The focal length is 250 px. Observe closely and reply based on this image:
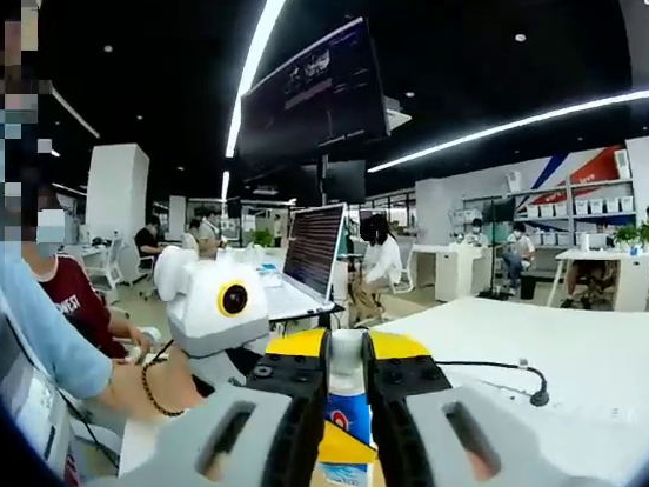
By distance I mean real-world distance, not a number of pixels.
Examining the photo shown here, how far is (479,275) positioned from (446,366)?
3480mm

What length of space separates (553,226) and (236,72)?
5773mm

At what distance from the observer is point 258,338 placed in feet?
0.606

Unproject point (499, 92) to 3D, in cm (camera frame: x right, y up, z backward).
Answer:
(229.6, 198.2, -224.2)

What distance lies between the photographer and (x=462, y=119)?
314.5cm

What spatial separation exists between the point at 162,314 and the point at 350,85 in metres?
3.344

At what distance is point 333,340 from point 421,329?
2.246 feet

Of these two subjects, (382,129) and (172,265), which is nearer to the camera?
(172,265)

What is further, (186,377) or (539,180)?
(539,180)

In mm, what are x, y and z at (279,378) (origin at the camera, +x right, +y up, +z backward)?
(-15, -43, -70)

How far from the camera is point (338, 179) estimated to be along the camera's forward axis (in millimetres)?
2136

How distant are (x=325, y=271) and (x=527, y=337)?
1.966ft

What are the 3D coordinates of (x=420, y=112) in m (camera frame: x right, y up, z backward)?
(1.428, 1.972, -3.187)

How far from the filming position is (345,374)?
0.364 feet

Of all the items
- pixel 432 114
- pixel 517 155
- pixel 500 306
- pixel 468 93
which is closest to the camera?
pixel 500 306

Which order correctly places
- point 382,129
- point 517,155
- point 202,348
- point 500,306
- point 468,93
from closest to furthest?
point 202,348
point 382,129
point 500,306
point 468,93
point 517,155

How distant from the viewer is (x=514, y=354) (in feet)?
1.375

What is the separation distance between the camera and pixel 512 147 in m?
3.698

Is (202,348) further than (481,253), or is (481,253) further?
(481,253)

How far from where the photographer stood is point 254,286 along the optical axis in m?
0.180

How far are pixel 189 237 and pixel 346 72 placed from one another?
12.632 ft

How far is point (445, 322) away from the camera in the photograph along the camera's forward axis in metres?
0.717

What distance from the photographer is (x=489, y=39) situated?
142.0 centimetres
